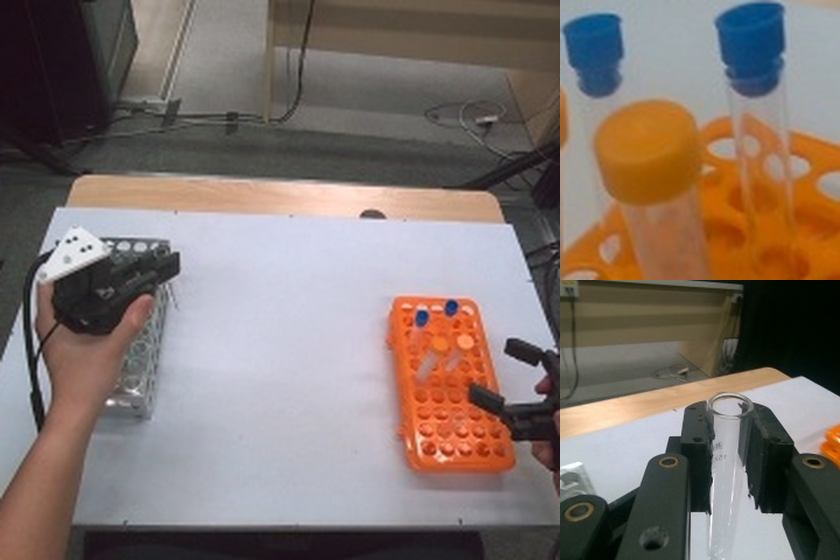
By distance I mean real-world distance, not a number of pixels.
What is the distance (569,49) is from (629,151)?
2.41 inches

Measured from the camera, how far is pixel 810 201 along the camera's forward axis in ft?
0.744

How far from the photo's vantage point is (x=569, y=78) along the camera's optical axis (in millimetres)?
393

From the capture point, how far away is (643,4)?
47.2 centimetres

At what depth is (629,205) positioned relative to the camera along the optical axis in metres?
0.123

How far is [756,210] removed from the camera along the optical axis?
0.189 metres

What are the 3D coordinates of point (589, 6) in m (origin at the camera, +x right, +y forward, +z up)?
(-0.085, 0.475, 0.101)

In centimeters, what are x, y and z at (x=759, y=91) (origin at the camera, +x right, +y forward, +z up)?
(1.4, 16.7, 1.2)

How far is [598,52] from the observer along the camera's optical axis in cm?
16.8

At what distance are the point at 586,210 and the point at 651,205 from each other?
179mm

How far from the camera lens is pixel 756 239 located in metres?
0.195

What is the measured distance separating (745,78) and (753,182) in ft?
0.113

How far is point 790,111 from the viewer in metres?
0.356

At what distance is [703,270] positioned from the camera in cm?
14.5

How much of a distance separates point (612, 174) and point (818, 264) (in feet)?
0.342

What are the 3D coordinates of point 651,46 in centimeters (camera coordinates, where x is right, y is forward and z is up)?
(-3.4, 42.2, 6.2)
